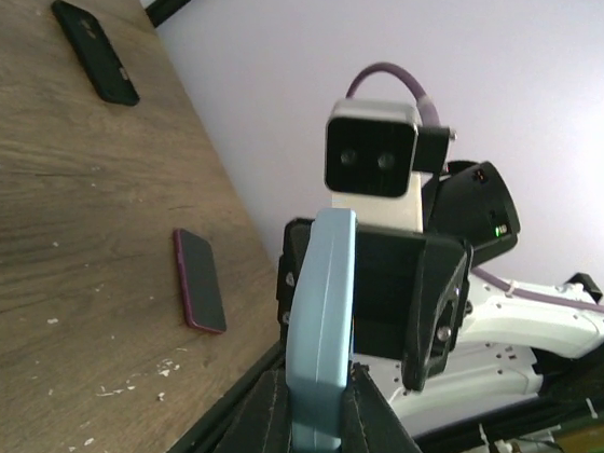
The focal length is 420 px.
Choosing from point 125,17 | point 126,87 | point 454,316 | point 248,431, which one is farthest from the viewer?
point 125,17

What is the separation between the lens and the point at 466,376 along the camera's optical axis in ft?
1.522

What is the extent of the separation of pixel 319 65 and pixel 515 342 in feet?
1.989

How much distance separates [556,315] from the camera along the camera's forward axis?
0.386 metres

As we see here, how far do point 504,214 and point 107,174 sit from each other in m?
0.444

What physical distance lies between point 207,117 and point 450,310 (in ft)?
2.532

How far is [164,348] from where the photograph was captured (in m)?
0.460

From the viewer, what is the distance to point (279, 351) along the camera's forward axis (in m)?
0.670

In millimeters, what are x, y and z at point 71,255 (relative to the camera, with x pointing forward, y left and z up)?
(413, 224, -28)

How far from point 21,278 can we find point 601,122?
32.23 inches

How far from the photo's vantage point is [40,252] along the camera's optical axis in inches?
15.11

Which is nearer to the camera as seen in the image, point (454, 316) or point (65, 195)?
point (454, 316)

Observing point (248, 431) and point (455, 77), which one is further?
point (455, 77)

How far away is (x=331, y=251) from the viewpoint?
0.096 meters

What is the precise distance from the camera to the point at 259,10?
83.0cm

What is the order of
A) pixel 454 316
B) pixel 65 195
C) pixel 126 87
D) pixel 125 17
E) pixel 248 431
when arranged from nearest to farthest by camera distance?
pixel 248 431 → pixel 454 316 → pixel 65 195 → pixel 126 87 → pixel 125 17

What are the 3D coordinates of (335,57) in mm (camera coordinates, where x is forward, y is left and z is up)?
(794, -64, 314)

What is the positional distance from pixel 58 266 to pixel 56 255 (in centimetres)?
1.3

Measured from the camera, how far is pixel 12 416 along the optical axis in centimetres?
30.0

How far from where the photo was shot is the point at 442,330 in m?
0.202

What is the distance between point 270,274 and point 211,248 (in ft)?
0.540

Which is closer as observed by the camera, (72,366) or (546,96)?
(72,366)

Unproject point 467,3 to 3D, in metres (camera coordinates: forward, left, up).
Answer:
(0.718, -0.282, 0.379)
